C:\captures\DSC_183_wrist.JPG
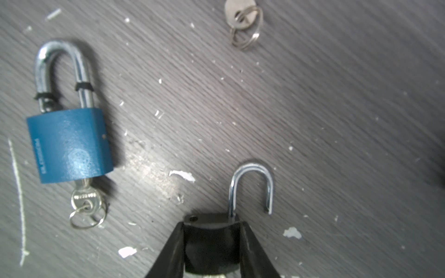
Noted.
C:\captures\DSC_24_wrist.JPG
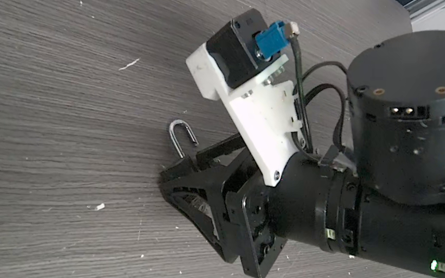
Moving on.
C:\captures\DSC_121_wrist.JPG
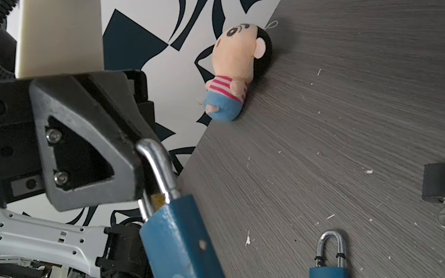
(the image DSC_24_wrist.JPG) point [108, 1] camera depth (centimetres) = 31.0
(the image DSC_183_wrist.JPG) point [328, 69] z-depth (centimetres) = 8.7
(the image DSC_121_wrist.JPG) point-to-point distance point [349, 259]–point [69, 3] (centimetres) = 30.5
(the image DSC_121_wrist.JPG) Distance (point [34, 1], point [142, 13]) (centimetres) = 54.9
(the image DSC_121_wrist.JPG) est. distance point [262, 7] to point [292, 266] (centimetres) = 56.3
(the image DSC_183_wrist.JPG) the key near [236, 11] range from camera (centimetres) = 8.0
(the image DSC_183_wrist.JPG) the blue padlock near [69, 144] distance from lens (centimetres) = 8.1
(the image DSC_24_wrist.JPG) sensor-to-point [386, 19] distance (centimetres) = 71.2
